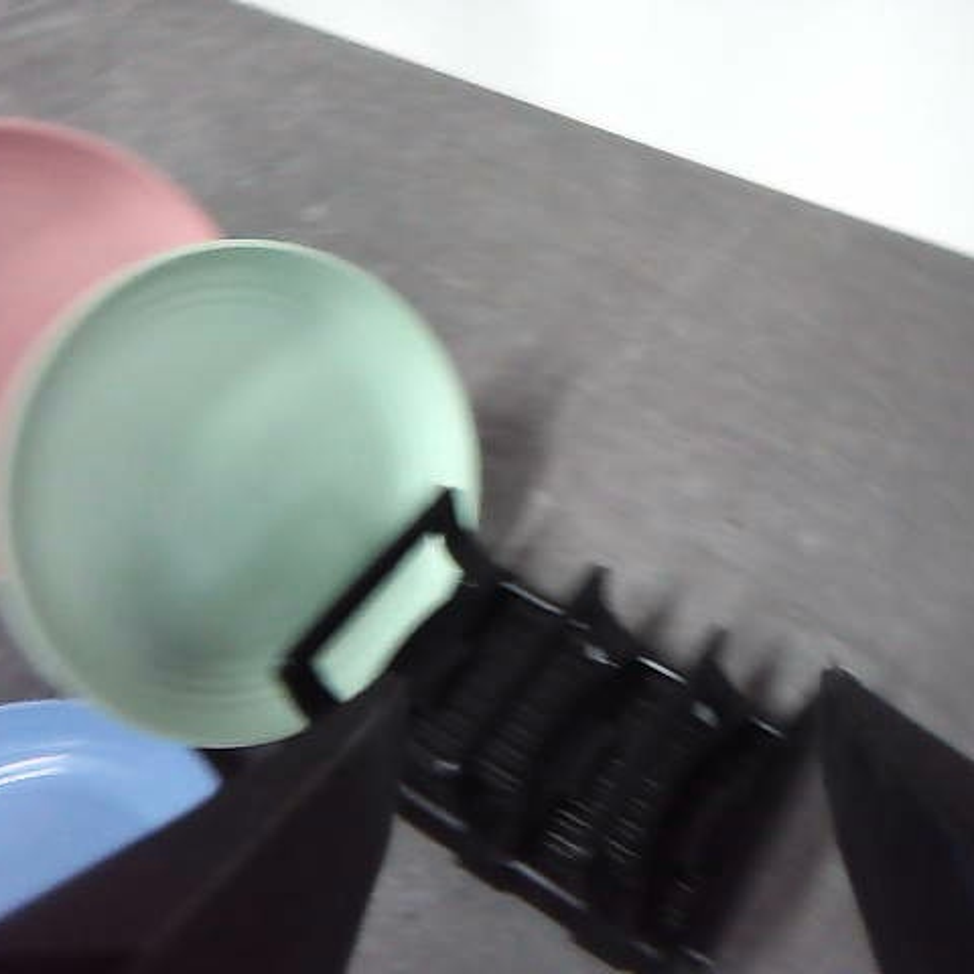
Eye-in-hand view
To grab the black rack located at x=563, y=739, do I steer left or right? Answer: Left.
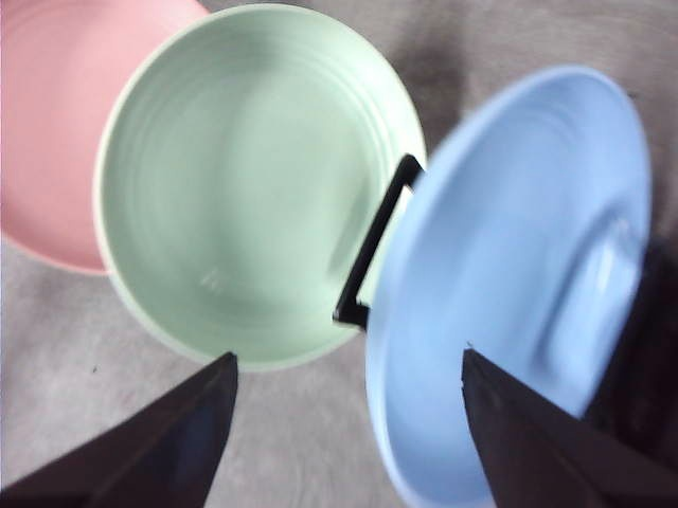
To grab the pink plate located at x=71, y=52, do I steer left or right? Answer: Left.
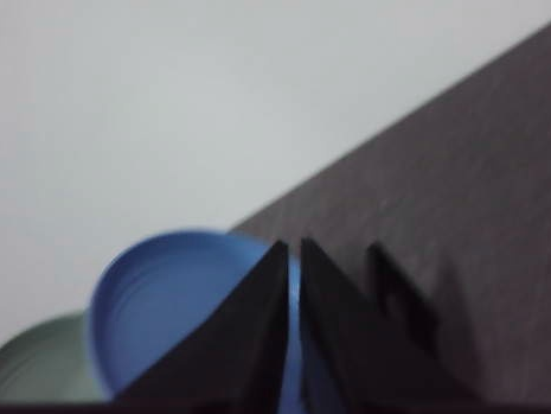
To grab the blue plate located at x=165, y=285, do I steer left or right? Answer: Left.
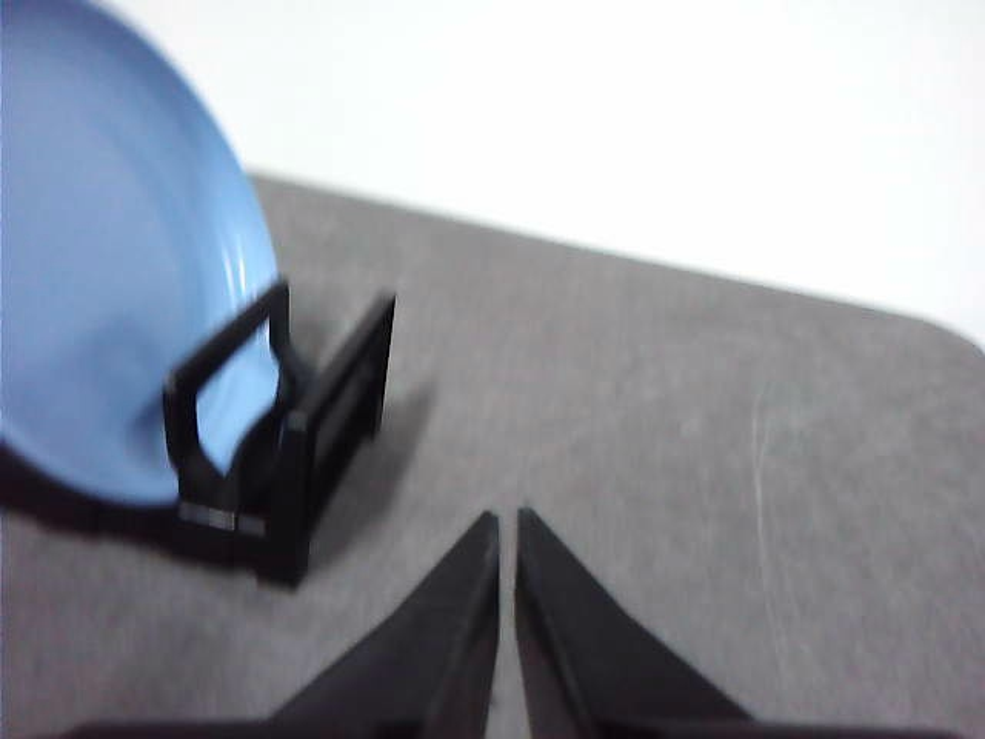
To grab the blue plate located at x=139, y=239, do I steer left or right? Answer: Left.
